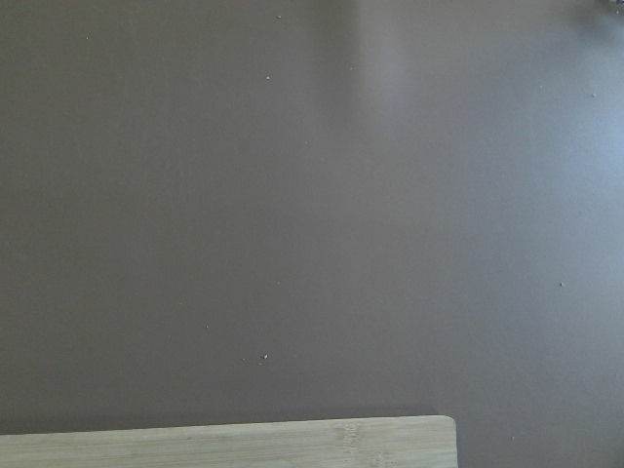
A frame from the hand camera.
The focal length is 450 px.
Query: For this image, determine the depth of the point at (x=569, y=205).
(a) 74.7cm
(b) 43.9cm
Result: b
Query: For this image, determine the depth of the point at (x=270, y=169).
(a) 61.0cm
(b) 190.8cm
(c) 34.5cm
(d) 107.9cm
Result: c
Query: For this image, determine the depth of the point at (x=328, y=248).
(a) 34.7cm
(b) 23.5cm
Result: a
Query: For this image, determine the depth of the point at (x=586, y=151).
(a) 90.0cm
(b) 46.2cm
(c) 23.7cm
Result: b
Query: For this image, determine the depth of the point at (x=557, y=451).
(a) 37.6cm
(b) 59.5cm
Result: a
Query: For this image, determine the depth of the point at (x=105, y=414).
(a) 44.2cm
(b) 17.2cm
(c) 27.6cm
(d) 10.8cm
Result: c
